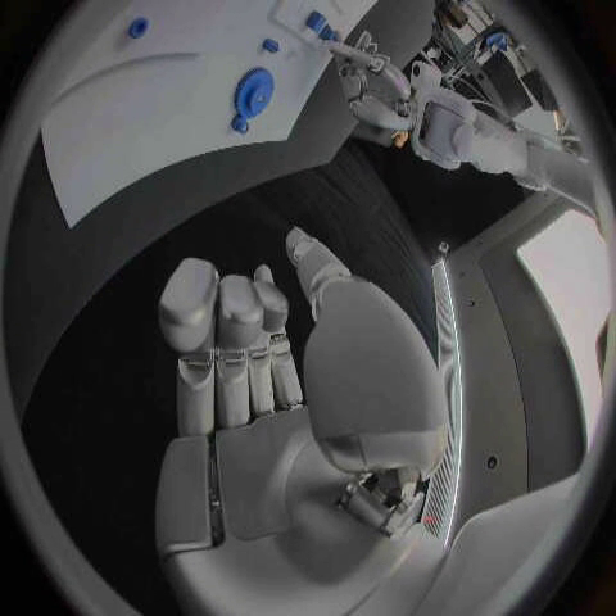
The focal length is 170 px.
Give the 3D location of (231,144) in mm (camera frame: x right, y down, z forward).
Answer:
(-111, -203, 209)

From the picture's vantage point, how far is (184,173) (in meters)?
0.181

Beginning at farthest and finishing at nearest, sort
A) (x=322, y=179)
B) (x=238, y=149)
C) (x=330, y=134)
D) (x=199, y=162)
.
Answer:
(x=322, y=179)
(x=330, y=134)
(x=238, y=149)
(x=199, y=162)

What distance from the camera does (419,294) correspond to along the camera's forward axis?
1.562 m

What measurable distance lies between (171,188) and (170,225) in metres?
0.062

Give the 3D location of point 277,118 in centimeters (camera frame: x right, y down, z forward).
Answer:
(-4.5, -27.2, 23.8)

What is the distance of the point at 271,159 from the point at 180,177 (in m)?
0.230

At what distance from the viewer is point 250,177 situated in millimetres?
332

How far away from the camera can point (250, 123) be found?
205mm

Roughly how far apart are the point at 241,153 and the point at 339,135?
447mm

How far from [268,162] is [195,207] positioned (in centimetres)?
19.2

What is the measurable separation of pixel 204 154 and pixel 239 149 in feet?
0.240

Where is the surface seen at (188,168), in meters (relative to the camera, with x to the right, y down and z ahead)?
(-0.163, -0.157, 0.181)

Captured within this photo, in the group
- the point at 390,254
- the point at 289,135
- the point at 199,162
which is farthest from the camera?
the point at 390,254

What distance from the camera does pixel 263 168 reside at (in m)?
0.346

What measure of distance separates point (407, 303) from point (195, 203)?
156.3 cm

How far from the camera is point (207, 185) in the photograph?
23.9 cm

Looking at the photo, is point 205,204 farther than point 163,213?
Yes

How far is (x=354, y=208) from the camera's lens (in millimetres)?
1359

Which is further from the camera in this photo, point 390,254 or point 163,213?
point 390,254

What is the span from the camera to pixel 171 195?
18.6 cm

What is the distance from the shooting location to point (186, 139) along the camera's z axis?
140 millimetres

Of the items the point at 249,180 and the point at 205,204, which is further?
the point at 249,180
